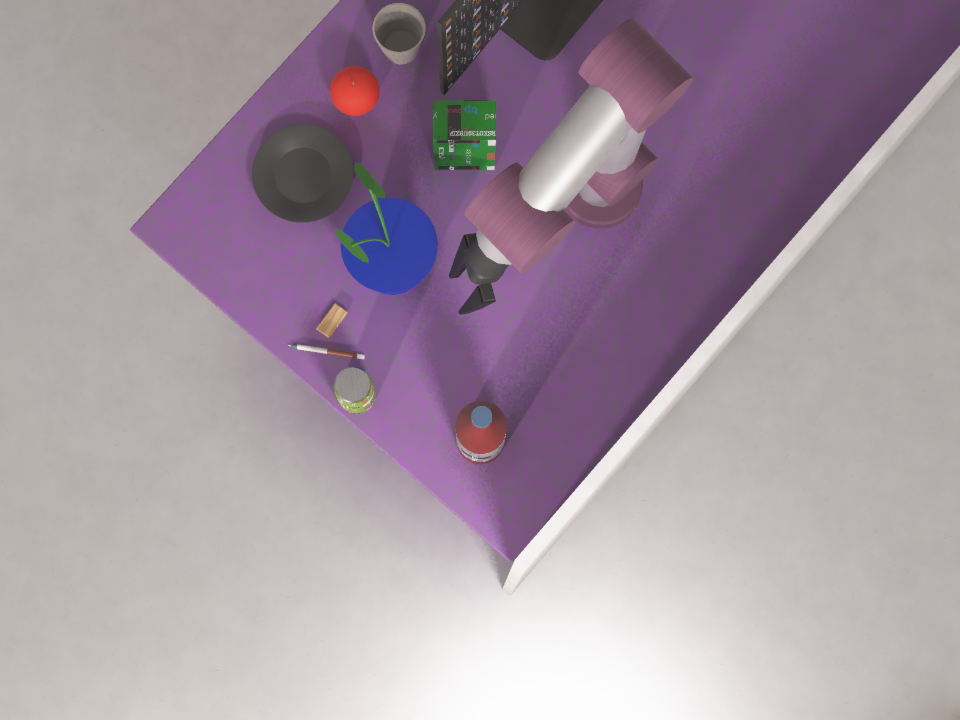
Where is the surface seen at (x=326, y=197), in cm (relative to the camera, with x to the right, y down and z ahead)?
(-24.6, -26.1, 317.4)

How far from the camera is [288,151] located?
3189 mm

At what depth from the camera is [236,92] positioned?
399.7 cm

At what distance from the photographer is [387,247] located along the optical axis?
3032mm

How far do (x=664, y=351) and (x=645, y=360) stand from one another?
1.33 inches

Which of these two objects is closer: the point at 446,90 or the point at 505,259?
the point at 505,259

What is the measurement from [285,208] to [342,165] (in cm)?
11.5

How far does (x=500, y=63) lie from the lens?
321.8cm

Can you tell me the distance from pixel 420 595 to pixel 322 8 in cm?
120.4

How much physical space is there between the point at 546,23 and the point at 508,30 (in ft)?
0.207

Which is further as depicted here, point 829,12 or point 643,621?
point 643,621

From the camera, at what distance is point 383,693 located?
3814 mm

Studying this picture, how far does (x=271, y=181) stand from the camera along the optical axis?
10.426 feet

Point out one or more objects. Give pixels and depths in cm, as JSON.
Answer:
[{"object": "cup", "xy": [399, 32], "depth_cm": 322.1}, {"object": "jar", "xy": [354, 389], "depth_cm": 301.6}]

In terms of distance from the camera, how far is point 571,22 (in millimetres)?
3219

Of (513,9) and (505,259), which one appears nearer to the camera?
(505,259)

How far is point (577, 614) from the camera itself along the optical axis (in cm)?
384.0

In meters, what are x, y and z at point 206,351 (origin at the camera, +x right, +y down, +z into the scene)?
(-0.541, -0.017, 3.915)
